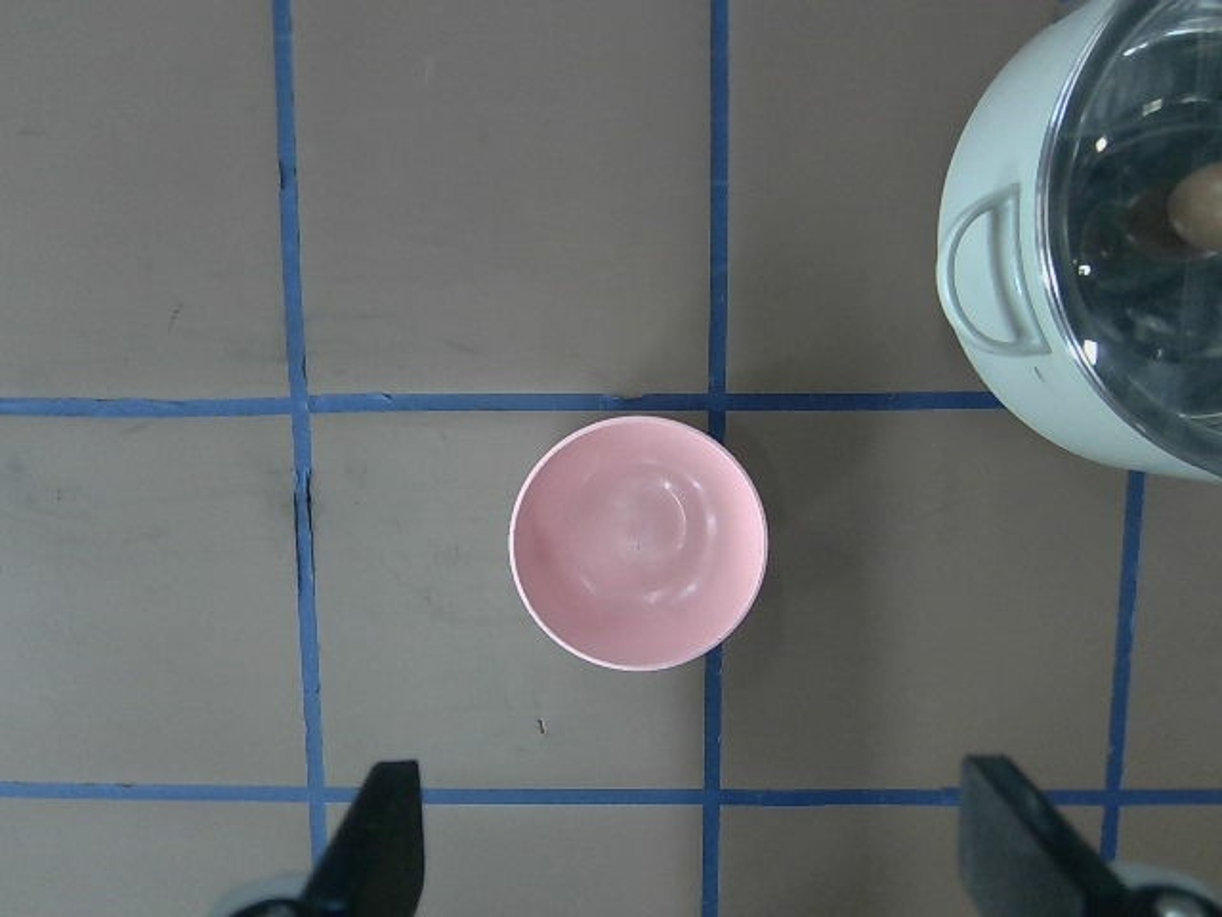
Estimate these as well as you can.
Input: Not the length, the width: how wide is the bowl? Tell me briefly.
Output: 134 millimetres wide.
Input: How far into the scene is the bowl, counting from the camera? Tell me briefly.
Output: Looks like 505 millimetres.
